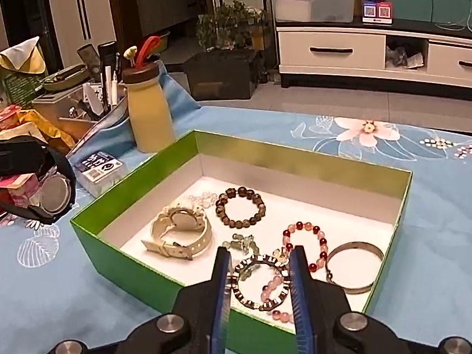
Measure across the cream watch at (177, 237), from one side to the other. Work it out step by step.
Real span ≈ 5.6 cm
Edges: (175, 258), (182, 206)
Span in pixels = √((182 - 175)² + (258 - 206)²) = 52 px
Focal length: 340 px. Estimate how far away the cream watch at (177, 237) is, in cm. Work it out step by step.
Depth = focal length × real span / span in pixels = 340 × 5.6 / 52 = 36.6 cm
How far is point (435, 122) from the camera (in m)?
1.52
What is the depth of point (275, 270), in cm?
32.0
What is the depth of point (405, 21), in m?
1.75
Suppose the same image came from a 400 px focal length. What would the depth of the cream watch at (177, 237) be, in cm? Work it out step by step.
Depth = focal length × real span / span in pixels = 400 × 5.6 / 52 = 43.1 cm
